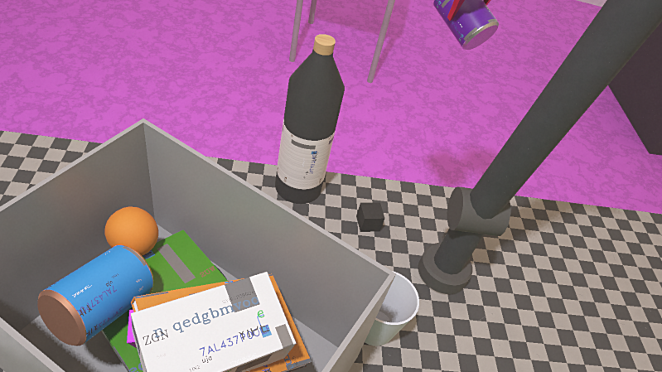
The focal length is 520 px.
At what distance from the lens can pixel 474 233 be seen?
0.776 meters

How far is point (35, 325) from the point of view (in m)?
0.710

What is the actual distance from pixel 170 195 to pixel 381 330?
1.210 feet

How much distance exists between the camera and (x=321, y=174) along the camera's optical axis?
36.13 inches

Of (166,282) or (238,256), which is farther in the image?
(238,256)

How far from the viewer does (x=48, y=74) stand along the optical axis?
2108 mm

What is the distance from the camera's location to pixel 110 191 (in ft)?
2.364

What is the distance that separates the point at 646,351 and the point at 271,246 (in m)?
0.646

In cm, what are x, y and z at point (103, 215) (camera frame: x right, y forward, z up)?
(-32.2, 73.4, -4.2)

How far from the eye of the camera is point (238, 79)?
7.531ft

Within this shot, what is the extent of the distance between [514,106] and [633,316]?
176.3cm

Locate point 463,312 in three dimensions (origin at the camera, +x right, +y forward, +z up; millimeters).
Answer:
(216, 849, -206)

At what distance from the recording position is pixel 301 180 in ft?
2.966

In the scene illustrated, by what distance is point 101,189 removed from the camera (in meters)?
0.701

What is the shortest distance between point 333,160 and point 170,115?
0.670 meters

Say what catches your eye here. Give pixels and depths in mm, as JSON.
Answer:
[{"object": "can", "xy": [467, 17], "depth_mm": 931}, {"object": "bottle", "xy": [309, 123], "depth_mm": 814}, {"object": "cube", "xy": [370, 217], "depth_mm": 907}]

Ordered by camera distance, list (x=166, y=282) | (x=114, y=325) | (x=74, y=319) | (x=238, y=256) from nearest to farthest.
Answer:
(x=74, y=319)
(x=114, y=325)
(x=166, y=282)
(x=238, y=256)

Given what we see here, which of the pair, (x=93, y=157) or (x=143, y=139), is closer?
(x=93, y=157)
